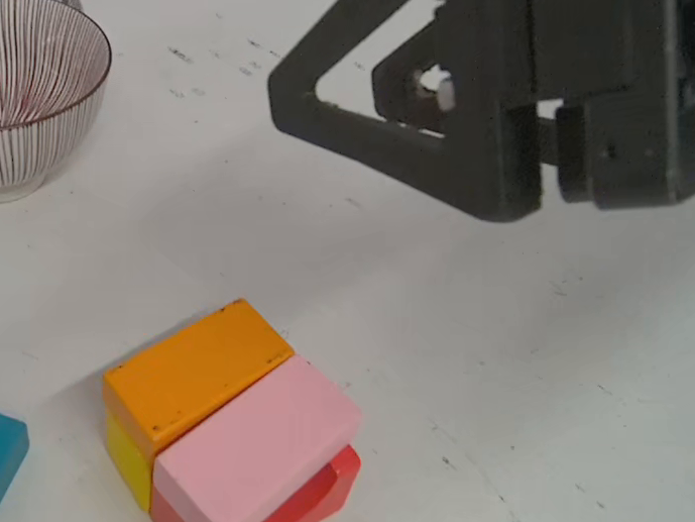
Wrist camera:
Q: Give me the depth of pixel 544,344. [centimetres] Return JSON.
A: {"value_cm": 32.0}
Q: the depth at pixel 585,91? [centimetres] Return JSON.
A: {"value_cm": 13.4}
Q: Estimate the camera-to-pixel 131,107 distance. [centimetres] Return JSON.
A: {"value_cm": 37.7}
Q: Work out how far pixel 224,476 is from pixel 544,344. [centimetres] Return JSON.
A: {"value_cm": 17.9}
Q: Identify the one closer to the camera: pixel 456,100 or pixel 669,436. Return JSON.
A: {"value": "pixel 456,100"}
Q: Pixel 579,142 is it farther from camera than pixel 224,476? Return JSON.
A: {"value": false}
